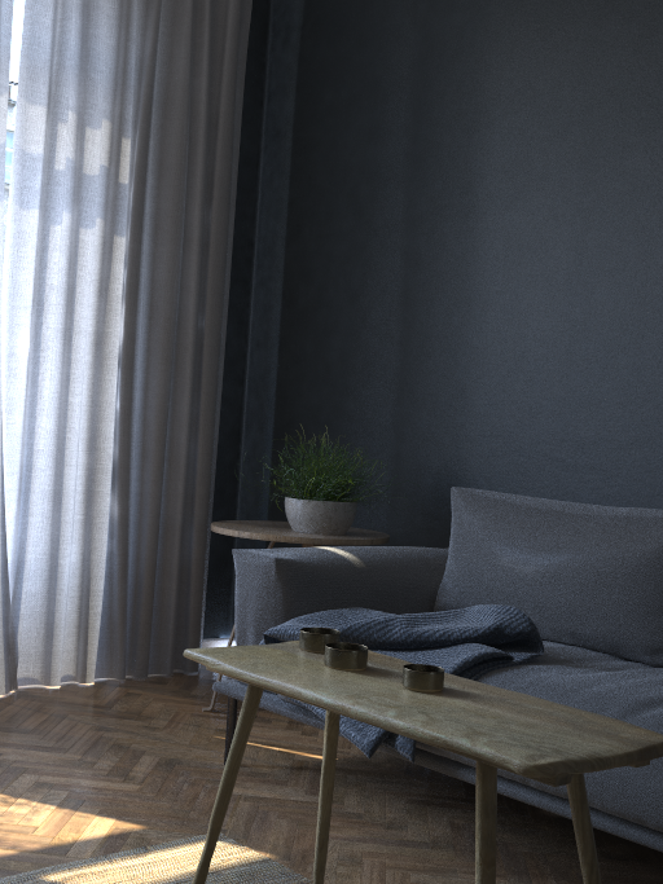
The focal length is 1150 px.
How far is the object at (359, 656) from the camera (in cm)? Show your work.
Edge pixels: (300, 637), (443, 687)
Physical size: about 24.9 cm
Size in pixels = sqrt((443 - 300)^2 + (687 - 637)^2) = 151 px
Distance = focal length * physical size / size in pixels = 1150 * 24.9 / 151 = 189.6 cm
